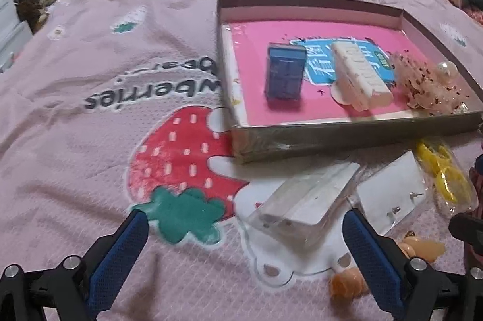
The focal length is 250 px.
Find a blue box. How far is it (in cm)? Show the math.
Location: (283, 73)
Endpoints: (267, 71), (304, 73)
Apparent size = √((304 - 267)² + (73 - 71)²) = 37 px
Actual size ≈ 3.0 cm
Distance from the camera = focal length · actual size / apparent size = 250 · 3.0 / 37 = 20.3 cm
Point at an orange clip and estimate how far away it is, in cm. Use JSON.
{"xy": [347, 284], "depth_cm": 11.2}
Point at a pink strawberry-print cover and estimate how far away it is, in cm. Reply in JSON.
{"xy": [85, 131], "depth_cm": 19.0}
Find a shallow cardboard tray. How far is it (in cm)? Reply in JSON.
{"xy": [323, 135], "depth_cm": 15.7}
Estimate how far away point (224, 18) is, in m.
0.291
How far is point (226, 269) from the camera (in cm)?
12.6
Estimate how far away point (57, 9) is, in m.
0.391
